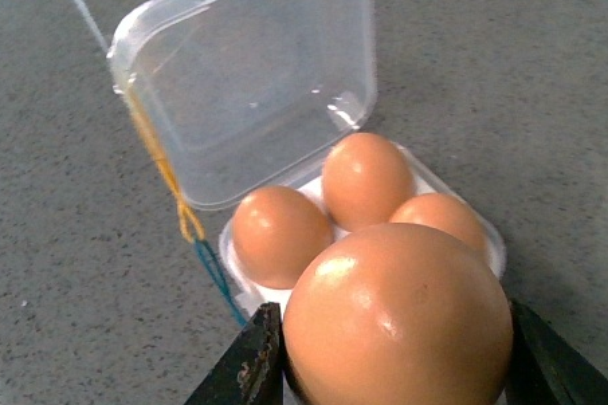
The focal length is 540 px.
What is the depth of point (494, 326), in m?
0.087
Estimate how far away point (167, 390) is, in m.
0.238
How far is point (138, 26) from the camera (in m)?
0.175
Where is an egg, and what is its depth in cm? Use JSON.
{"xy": [397, 323], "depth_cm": 8.2}
